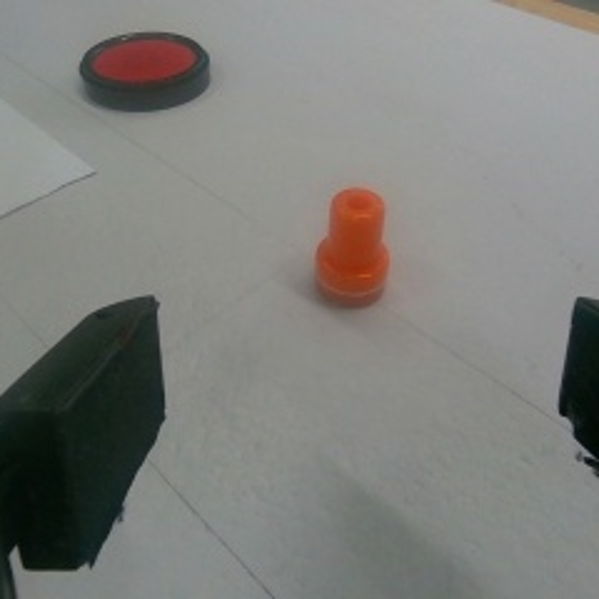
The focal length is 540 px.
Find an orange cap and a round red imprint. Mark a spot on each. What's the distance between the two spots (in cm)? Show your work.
Orange cap: pixel (353, 253), depth ~ 17.7 cm
Round red imprint: pixel (143, 61), depth ~ 29.3 cm
Offset across the image ~ 15.6 cm
Depth offset = 29.3 - 17.7 = 11.6 cm
Straight-line distance = sqrt(offset across the image**2 + depth offset**2) = sqrt(15.6**2 + 11.6**2) = 19.4 cm
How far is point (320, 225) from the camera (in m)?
0.22
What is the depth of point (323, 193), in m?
0.24
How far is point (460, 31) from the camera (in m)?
0.36
